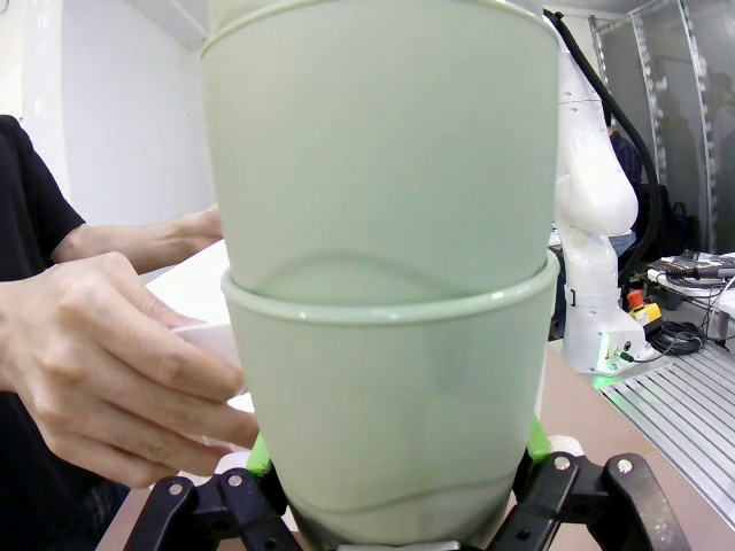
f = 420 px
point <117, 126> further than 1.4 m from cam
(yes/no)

Yes

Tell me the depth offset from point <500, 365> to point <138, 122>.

2.1 m

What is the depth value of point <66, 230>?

0.5 m

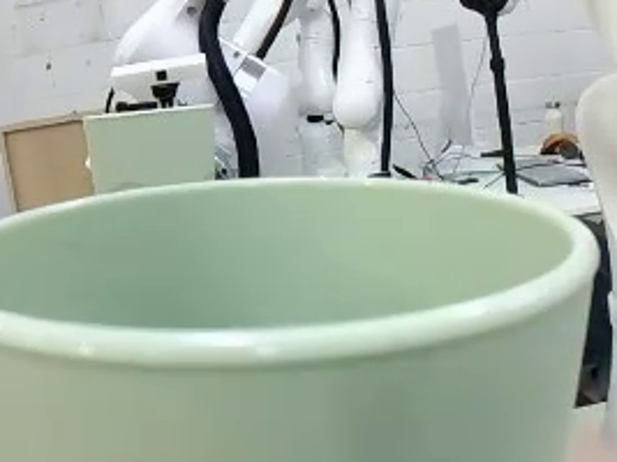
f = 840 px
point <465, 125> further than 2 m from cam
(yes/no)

Yes

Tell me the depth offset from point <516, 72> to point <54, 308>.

-2.9 m

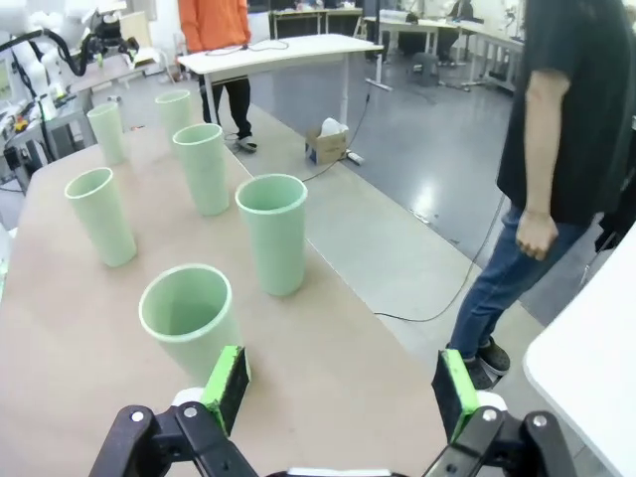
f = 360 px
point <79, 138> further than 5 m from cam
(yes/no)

No

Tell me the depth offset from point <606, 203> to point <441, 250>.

1.3 m

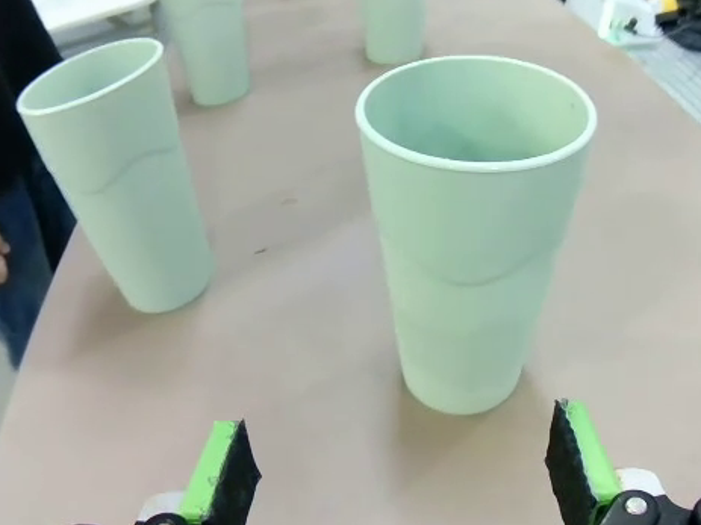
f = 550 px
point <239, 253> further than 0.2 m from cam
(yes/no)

Yes

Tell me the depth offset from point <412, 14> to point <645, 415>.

-0.3 m

